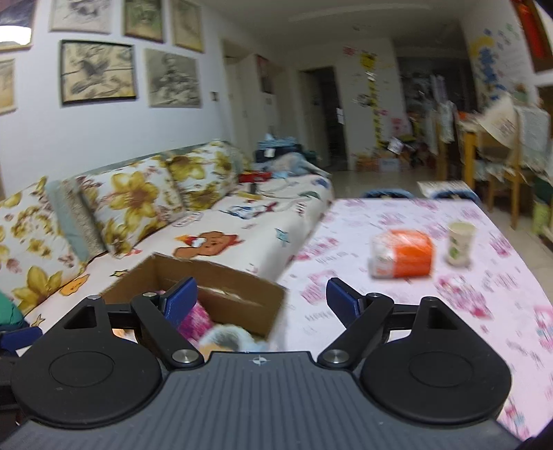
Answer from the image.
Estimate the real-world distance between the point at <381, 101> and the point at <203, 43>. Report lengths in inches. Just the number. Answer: 103.5
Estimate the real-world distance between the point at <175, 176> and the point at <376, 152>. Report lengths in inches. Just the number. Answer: 121.7
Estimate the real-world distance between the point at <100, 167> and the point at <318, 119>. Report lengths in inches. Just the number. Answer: 145.7
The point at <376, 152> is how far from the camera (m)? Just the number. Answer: 3.402
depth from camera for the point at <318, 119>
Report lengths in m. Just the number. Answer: 4.034
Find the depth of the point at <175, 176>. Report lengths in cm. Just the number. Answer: 127.9
